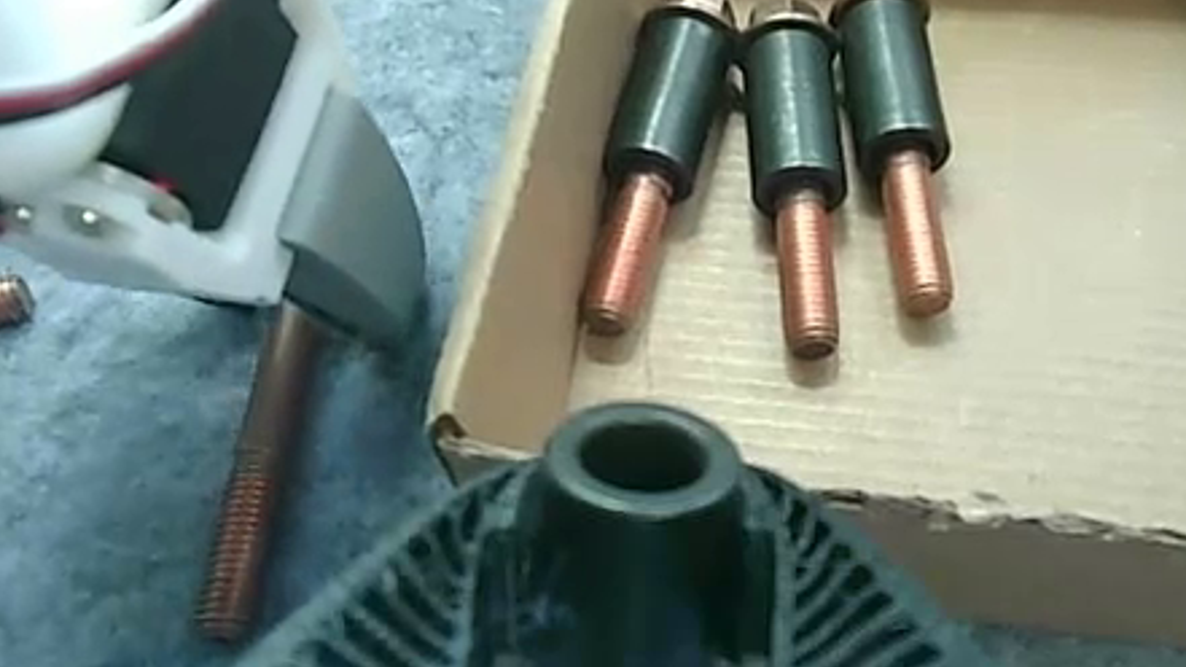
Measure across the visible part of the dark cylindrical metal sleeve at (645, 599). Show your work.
Real span ≈ 1.7 cm
Edge pixels: (549, 599), (732, 599)
Apparent span = 732 − 549 = 183 px
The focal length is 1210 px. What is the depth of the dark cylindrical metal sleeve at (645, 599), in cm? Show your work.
Distance = focal length × real span ÷ apparent span = 1210 × 1.7 ÷ 183 = 11.2 cm
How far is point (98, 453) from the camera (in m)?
0.217
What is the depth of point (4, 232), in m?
0.144
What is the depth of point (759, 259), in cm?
23.1
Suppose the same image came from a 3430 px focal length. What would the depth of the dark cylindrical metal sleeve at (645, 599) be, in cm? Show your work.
Distance = focal length × real span ÷ apparent span = 3430 × 1.7 ÷ 183 = 31.9 cm
